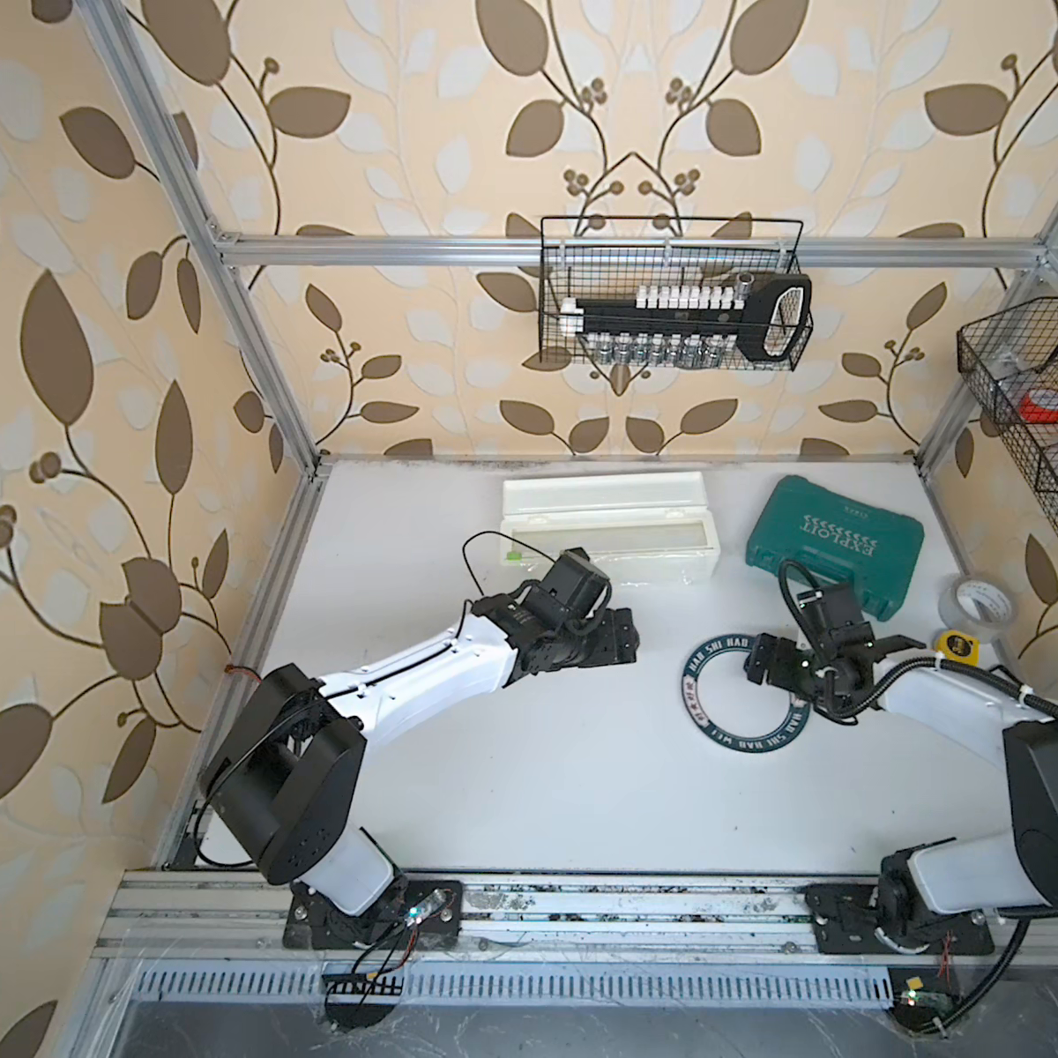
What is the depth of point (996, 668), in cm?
94.7
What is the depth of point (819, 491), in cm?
112.9
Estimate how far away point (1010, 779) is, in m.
0.476
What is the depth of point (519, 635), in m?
0.611
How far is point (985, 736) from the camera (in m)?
0.519
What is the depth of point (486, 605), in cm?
63.3
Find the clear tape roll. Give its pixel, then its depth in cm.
(970, 606), 103.0 cm
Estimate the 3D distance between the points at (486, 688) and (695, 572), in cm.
50.1
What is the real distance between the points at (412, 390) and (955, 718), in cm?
94.2
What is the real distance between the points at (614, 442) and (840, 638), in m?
0.629
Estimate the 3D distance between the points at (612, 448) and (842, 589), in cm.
60.5
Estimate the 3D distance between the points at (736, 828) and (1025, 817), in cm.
41.4
